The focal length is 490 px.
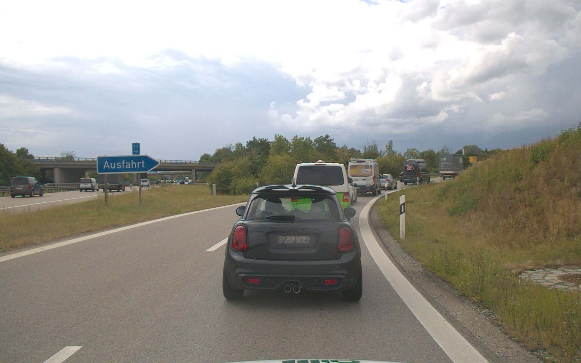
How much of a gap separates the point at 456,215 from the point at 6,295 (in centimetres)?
1647

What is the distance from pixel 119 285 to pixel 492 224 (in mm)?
12352

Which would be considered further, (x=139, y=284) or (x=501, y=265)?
(x=501, y=265)

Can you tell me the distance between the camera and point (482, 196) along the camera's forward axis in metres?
20.3

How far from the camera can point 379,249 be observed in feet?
34.6

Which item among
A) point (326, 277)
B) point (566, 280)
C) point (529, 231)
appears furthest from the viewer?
point (529, 231)

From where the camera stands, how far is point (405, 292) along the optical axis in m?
6.79

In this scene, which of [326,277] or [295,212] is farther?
[295,212]

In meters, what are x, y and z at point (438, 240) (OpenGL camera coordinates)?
(3.56, -1.46, -12.14)

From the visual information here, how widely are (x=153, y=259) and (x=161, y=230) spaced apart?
4.93 m

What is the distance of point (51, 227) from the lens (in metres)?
15.0

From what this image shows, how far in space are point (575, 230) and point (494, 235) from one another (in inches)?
112

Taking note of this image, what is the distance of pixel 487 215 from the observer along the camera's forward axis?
17082mm

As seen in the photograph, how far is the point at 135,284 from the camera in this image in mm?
7001

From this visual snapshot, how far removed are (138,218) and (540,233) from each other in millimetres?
13282

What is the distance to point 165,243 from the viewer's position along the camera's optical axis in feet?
36.8

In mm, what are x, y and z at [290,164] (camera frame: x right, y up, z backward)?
(-631, 1610, -59068)

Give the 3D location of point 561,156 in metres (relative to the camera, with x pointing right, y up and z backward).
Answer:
(9.31, 0.72, -17.11)

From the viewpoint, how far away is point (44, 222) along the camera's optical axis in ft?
52.6

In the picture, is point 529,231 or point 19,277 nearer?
point 19,277

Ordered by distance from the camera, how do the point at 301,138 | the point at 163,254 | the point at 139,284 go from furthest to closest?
the point at 301,138, the point at 163,254, the point at 139,284

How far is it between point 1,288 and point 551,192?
45.9 ft

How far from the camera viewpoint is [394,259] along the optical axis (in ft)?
30.3
